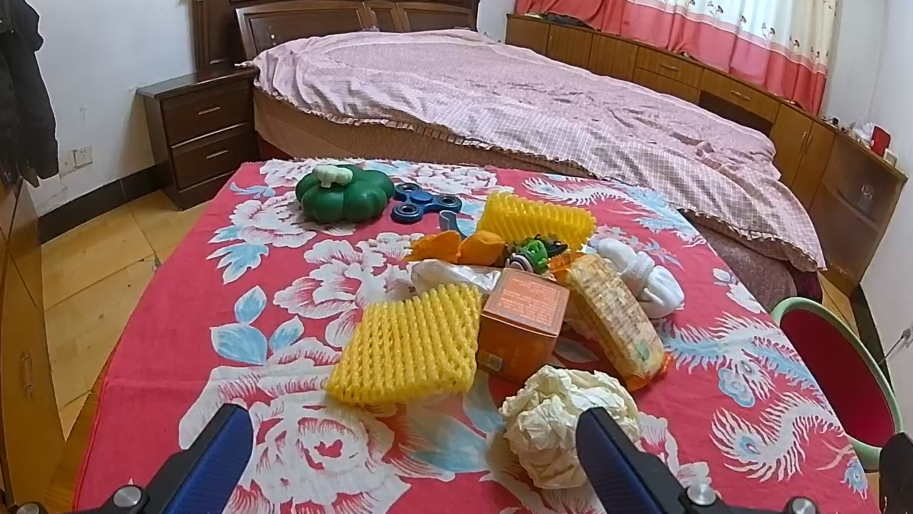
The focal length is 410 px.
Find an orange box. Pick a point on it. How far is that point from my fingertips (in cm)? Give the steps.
Where the fingertips would meet: at (415, 400), depth ≈ 13.1 cm
Orange box: at (524, 310), depth ≈ 22.1 cm
Ahead = object depth - fingertip depth = 22.1 - 13.1 = 9.0 cm
Right of the fingertips ≈ 5.9 cm
Down from the fingertips ≈ -2.5 cm
Straight-line distance = √(ahead² + right² + down²) = √(9.0² + 5.9² + (-2.5)²) = 11.0 cm
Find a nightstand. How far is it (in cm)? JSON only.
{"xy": [198, 116], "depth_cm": 134.1}
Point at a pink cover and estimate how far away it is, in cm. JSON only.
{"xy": [539, 98], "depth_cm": 124.3}
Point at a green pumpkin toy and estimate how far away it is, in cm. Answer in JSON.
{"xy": [333, 192], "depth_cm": 36.2}
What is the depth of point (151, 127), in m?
1.39
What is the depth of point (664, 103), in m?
1.52
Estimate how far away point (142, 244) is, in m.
1.30
